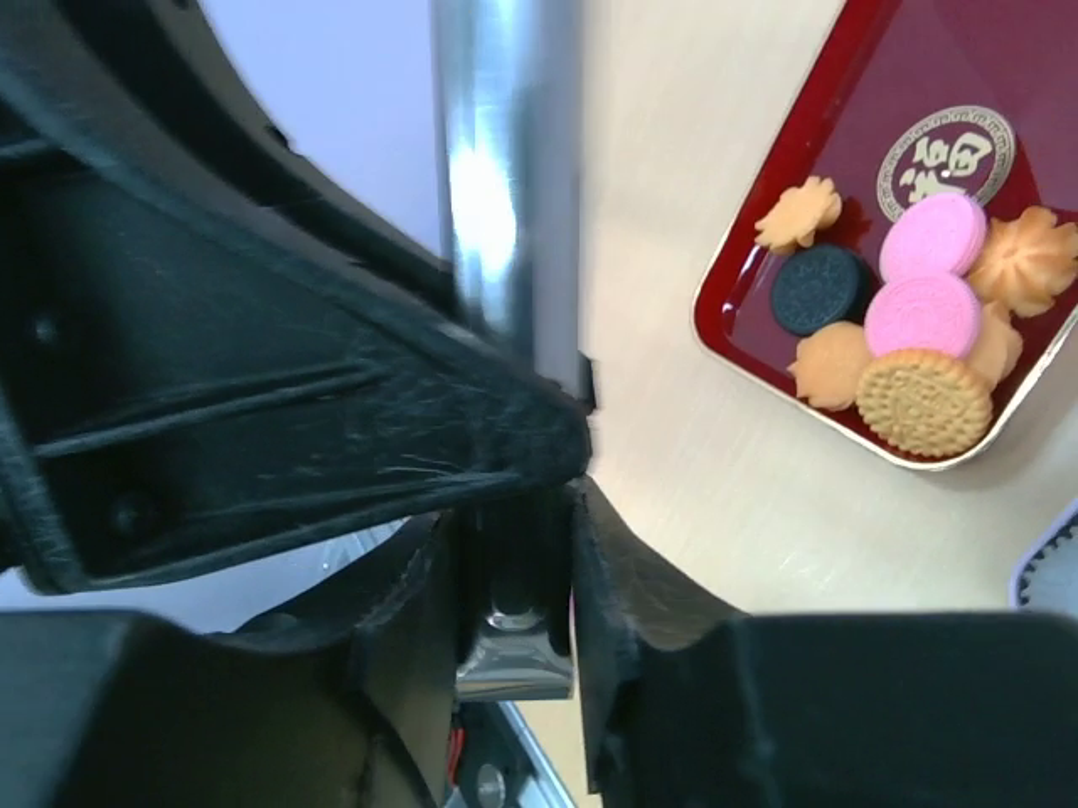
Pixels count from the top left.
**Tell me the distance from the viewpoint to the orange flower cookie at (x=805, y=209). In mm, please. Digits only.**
319

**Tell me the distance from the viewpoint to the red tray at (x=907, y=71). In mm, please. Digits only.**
310

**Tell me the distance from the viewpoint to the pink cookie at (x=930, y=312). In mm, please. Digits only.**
258

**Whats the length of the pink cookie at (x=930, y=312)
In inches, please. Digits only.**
1.6

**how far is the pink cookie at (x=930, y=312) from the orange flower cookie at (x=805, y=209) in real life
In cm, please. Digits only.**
8.8

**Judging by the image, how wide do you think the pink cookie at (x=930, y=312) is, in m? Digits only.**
0.029

